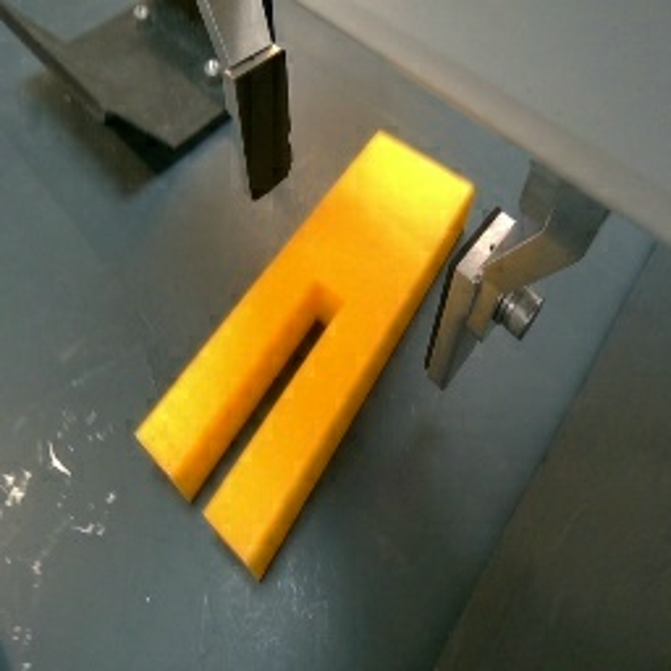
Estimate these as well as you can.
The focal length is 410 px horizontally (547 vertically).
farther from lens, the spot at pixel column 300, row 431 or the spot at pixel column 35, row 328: spot at pixel column 35, row 328
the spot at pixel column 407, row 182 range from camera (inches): 7.3
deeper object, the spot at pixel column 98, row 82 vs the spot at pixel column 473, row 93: spot at pixel column 98, row 82
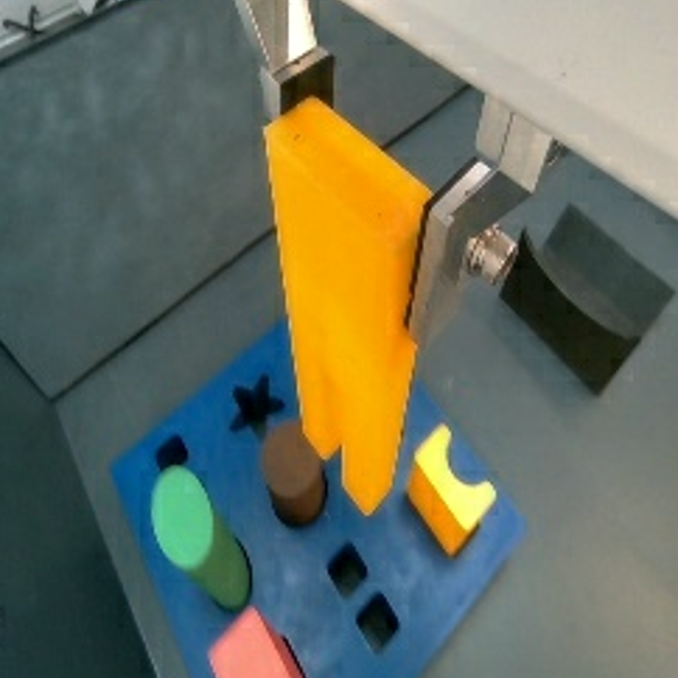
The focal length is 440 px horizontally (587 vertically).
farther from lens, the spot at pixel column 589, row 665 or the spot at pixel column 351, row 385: spot at pixel column 589, row 665
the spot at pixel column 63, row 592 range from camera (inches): 11.8
